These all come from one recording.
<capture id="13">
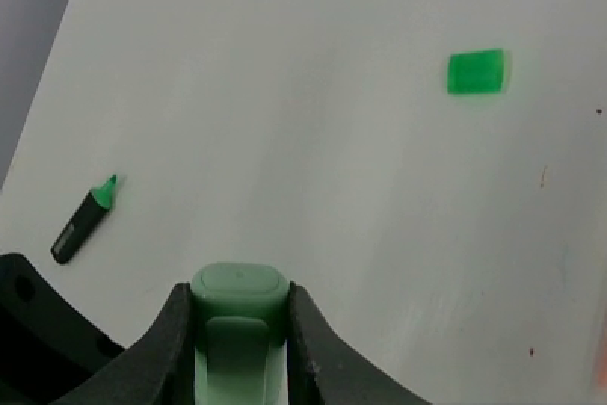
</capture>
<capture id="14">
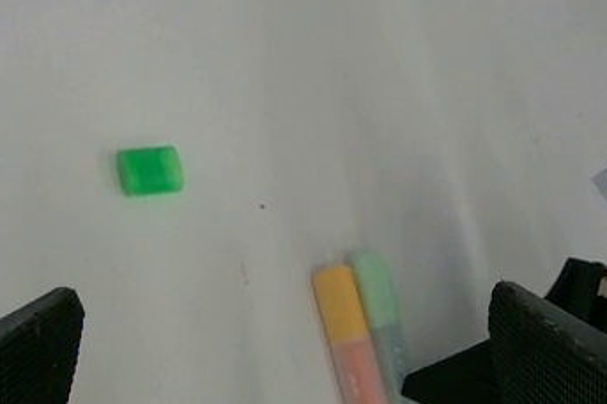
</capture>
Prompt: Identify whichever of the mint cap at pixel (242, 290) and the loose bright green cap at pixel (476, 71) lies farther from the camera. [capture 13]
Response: the loose bright green cap

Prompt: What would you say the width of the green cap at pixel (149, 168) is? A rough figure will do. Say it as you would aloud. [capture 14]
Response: four centimetres

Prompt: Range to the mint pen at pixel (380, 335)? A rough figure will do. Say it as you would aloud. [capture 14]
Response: forty centimetres

